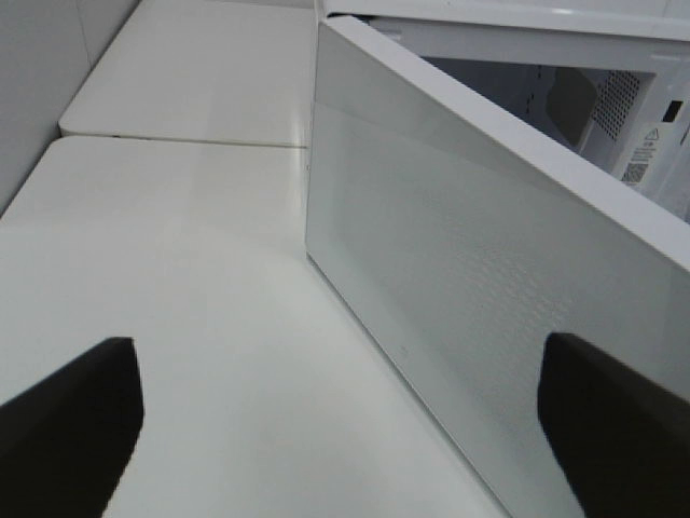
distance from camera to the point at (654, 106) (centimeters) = 49
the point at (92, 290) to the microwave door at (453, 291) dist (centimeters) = 35
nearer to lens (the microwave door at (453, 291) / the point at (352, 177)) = microwave door at (453, 291)
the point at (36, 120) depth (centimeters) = 66
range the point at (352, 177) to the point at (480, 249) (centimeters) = 15
